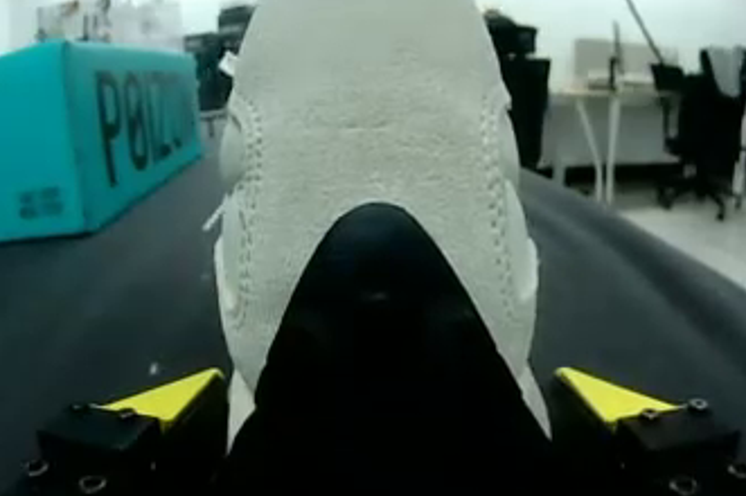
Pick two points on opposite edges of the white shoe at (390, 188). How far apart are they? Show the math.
Physical size ~ 6.5 cm
Edges: (227, 198), (517, 181)
Size in the image = sqrt((517 - 227)**2 + (198 - 181)**2) = 290 px
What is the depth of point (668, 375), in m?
0.139
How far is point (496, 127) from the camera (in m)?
0.101
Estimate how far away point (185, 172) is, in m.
0.563
